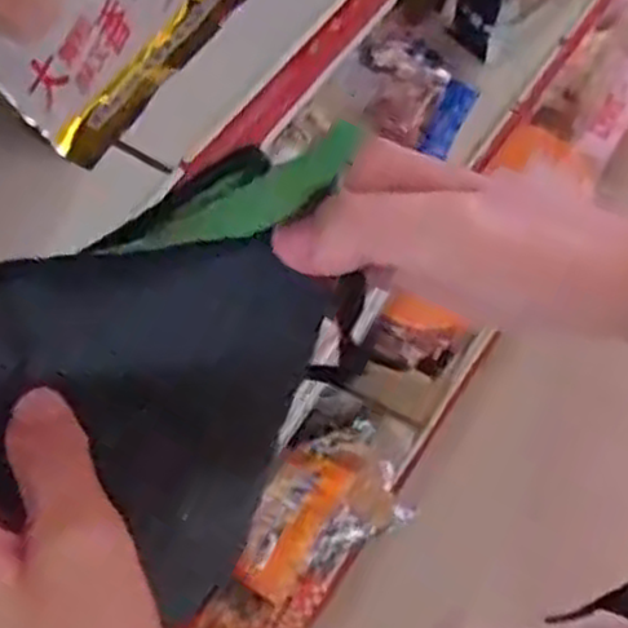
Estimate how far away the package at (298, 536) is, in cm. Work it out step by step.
Endpoints: (349, 452), (262, 601)
True span ≈ 20.9 cm
Span in pixels = sqrt((349 - 262)^2 + (601 - 452)^2) = 173 px
Focal length ≈ 930 px
Depth = focal length * true span / span in pixels = 930 * 20.9 / 173 = 112.4 cm
